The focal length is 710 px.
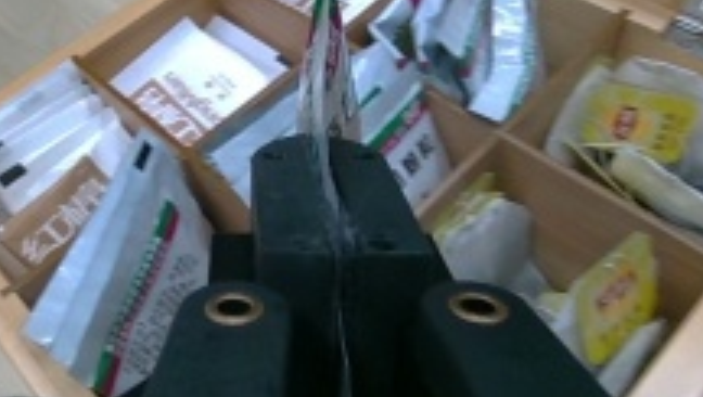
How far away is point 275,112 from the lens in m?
0.224

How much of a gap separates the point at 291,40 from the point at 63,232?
113 mm

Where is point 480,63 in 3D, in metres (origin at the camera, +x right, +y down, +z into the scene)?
(0.041, -0.044, 0.234)

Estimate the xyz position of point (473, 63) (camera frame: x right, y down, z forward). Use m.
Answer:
(0.038, -0.044, 0.233)

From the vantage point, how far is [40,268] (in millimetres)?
201

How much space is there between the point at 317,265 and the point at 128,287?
128mm

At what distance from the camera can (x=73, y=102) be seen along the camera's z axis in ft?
0.818

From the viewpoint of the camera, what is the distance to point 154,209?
0.665ft

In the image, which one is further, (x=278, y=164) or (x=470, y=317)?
(x=278, y=164)

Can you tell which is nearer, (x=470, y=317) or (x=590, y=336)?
(x=470, y=317)

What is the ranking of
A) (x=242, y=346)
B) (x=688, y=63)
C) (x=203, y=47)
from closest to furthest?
(x=242, y=346)
(x=688, y=63)
(x=203, y=47)

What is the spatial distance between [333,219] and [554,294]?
181 mm

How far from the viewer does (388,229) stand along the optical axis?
8.4 cm

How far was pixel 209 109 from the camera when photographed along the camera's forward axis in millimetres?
267

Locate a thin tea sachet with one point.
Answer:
[323, 63]

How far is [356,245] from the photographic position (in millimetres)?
81

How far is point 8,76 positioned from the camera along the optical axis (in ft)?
1.164
